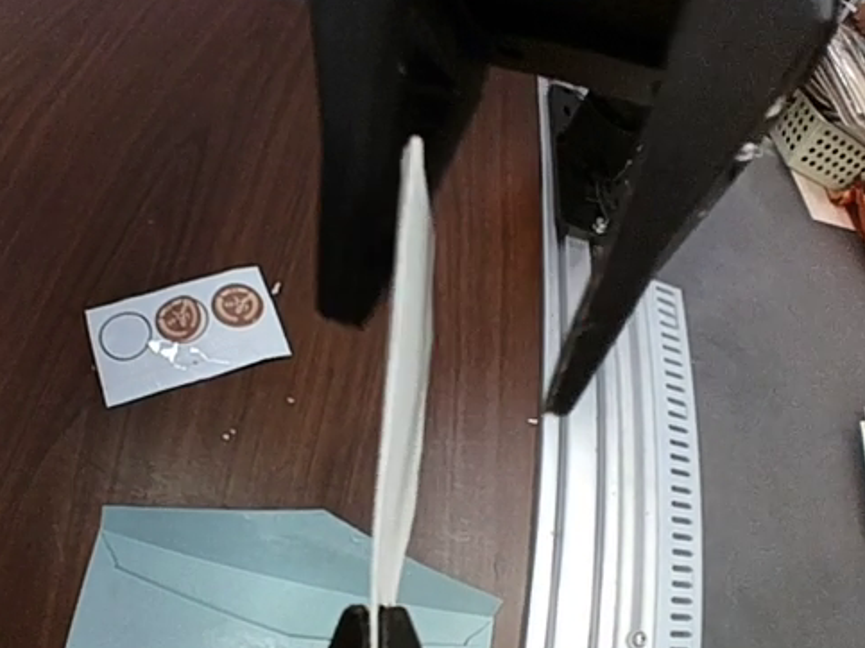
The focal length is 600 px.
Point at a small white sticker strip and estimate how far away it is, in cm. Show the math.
Location: (196, 330)
Edges: (95, 360), (275, 307)
Size in pixels = sqrt((275 - 95)**2 + (360 - 307)**2) = 188 px
Actual size ~ 11.6 cm
Distance from the camera = focal length * actual size / size in pixels = 600 * 11.6 / 188 = 37.0 cm
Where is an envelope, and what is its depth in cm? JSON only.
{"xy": [206, 614], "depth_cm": 27.6}
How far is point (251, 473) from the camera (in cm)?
32.0
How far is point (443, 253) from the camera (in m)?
0.424
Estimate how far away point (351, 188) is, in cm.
10.2
